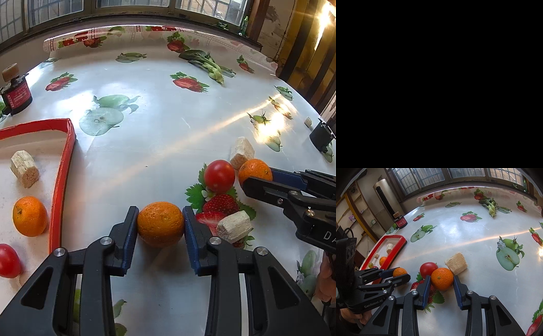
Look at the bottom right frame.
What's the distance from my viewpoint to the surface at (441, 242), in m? 0.200
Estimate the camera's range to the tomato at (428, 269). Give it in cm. 13.0
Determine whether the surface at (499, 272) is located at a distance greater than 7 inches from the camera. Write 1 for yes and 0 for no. 0
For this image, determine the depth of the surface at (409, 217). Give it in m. 0.444
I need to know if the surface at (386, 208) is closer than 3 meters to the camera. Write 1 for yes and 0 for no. 1
